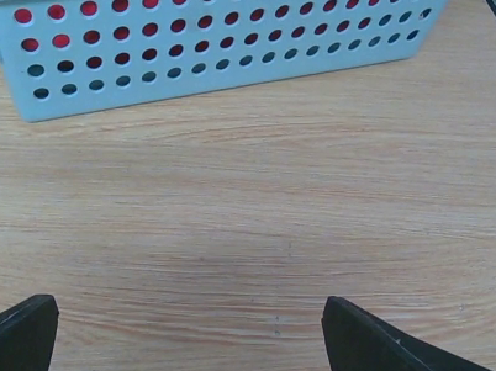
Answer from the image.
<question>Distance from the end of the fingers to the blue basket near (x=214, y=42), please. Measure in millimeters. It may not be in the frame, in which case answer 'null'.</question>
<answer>174 mm</answer>
